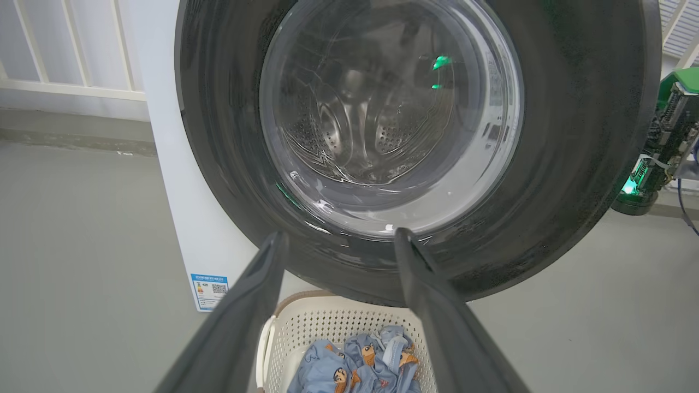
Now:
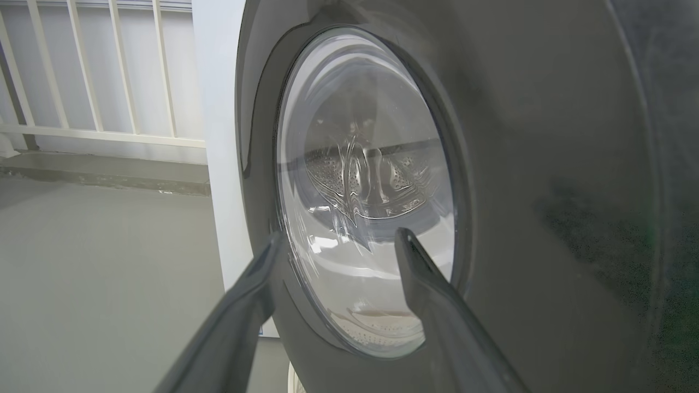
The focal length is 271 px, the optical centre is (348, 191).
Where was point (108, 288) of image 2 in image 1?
[57, 260]
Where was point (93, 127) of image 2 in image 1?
[36, 78]
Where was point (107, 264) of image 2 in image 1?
[56, 233]
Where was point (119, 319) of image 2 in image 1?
[70, 295]
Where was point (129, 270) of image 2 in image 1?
[82, 240]
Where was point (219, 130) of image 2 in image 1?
[159, 68]
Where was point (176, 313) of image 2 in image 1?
[135, 286]
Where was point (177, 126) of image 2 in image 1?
[134, 79]
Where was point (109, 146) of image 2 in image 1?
[58, 100]
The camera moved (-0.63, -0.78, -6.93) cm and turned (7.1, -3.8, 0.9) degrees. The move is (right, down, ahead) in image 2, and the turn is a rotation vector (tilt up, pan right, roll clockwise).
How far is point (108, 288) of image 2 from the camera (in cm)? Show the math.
Same point in image 1: (57, 260)
Lens distortion: too large to triangulate
Estimated depth ≈ 68.4 cm
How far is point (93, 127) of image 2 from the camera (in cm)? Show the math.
Same point in image 1: (36, 78)
Lens distortion: too large to triangulate
Estimated depth ≈ 119.6 cm
